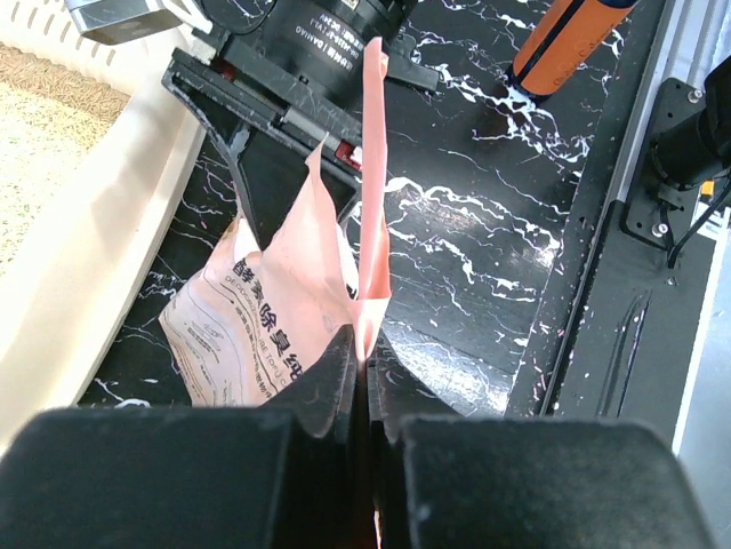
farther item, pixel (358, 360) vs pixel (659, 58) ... Pixel (659, 58).
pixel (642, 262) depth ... 45.1 cm.
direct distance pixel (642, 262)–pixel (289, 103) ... 41.0 cm.
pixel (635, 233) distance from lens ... 44.9 cm.
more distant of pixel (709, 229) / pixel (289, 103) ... Pixel (709, 229).
